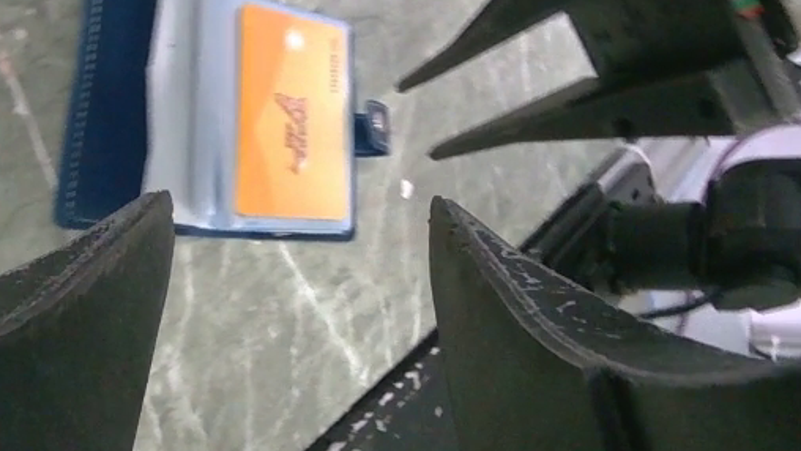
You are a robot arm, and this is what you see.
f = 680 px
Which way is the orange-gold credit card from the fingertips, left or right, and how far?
Left by 0.009 meters
